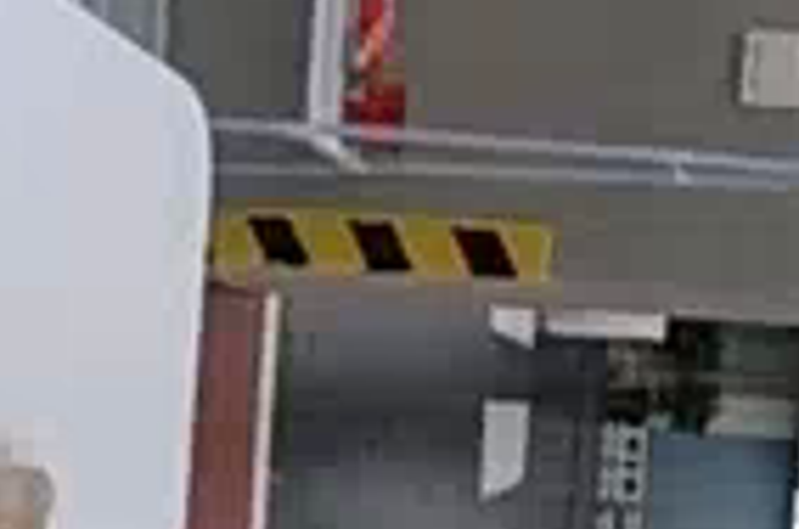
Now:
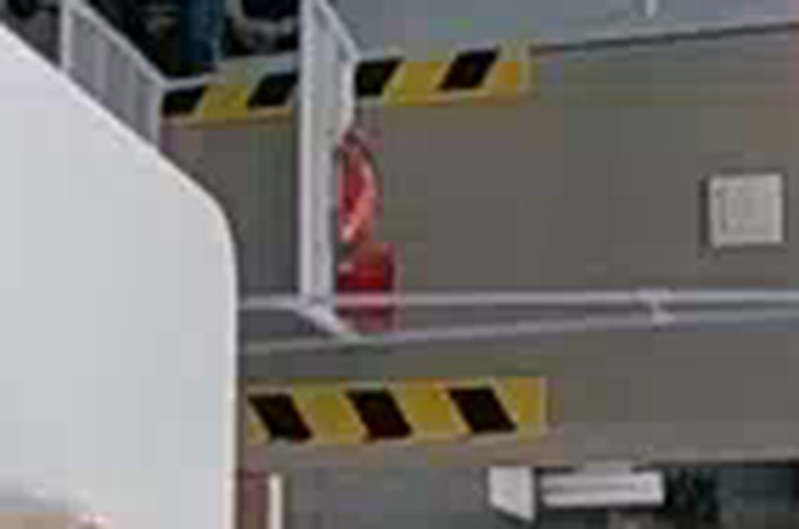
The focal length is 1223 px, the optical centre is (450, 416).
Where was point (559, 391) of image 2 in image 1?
[566, 240]
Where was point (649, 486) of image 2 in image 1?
[652, 325]
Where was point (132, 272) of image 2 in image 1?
[90, 173]
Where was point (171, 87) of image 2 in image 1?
out of view
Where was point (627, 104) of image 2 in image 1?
out of view
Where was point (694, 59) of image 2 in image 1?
out of view
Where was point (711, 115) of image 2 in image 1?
out of view
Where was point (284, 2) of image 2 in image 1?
out of view
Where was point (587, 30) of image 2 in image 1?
out of view
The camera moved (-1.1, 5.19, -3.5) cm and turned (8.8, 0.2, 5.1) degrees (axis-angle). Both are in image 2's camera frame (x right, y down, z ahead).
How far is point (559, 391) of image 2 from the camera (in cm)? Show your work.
In image 1: (566, 240)
Lens distortion: small
With the camera's turn undone = (566, 240) rotated by (-8.8, -0.2, -5.1) degrees = (553, 420)
Parallax in y = 420 - 391 = 29 px
Pixels from centre = 420 - 416 = 4 px
Depth = (focal length * move down - pixels from centre * move ahead) / parallax = (1223 * 5.19 - 4 * (-3.5)) / 29 = (6347.37 - (-14)) / 29 = 6361.37 / 29 = 219.4 cm
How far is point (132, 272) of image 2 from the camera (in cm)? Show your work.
In image 1: (90, 173)
Lens distortion: small
With the camera's turn undone = (90, 173) rotated by (-8.8, -0.2, -5.1) degrees = (80, 396)
Parallax in y = 396 - 272 = 124 px
Pixels from centre = 396 - 416 = -20 px
Depth = (focal length * move down - pixels from centre * move ahead) / parallax = (1223 * 5.19 - (-20) * (-3.5)) / 124 = (6347.37 - 70) / 124 = 6277.37 / 124 = 50.6 cm
